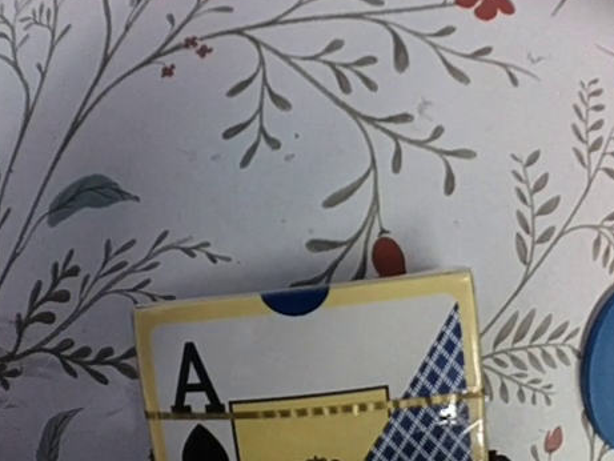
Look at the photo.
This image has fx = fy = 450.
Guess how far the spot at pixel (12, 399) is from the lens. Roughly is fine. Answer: 4 inches, roughly.
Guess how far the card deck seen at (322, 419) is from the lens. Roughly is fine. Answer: 3 inches, roughly.
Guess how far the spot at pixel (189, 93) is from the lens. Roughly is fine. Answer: 4 inches, roughly.
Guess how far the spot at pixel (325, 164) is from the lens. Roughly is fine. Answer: 4 inches, roughly.
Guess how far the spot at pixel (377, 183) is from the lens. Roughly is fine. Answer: 4 inches, roughly.
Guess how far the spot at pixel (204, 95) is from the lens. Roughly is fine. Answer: 4 inches, roughly.
